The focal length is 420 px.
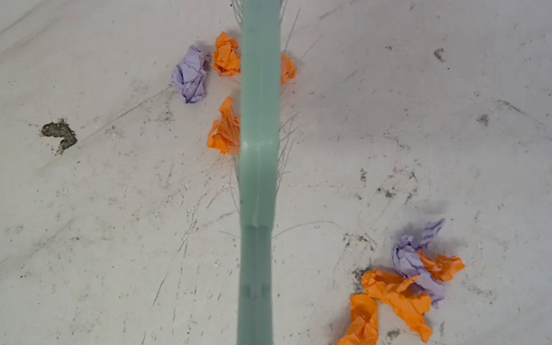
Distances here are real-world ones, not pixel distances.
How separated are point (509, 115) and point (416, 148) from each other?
2.78 inches

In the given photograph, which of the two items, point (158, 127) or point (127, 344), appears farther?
point (158, 127)

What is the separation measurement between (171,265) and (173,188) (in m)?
0.053

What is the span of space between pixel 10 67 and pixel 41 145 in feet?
0.247

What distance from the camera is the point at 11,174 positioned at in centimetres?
31.9

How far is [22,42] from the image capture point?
0.344m

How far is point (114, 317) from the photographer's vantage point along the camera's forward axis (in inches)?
11.55

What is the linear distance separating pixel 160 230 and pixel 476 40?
27.3 centimetres

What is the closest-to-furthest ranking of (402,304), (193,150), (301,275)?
1. (402,304)
2. (301,275)
3. (193,150)

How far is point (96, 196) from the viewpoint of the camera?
31.3cm

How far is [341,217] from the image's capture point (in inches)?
11.92

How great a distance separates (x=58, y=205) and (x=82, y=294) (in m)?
0.066

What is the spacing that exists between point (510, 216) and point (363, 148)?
10.6 cm

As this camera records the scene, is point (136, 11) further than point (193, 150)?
Yes

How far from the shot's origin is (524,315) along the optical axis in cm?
28.5

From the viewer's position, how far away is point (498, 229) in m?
0.298

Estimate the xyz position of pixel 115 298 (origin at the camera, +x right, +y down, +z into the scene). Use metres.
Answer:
(-0.115, 0.084, 0.296)

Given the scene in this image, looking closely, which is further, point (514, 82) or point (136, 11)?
point (136, 11)

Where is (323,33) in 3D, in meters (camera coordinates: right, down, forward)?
(0.036, -0.104, 0.333)

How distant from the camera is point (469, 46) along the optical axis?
32.6 centimetres

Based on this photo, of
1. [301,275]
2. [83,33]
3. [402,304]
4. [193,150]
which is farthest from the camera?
[83,33]

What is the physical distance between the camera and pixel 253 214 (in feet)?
0.332

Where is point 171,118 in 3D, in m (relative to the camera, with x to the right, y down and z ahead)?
(-0.083, -0.040, 0.324)
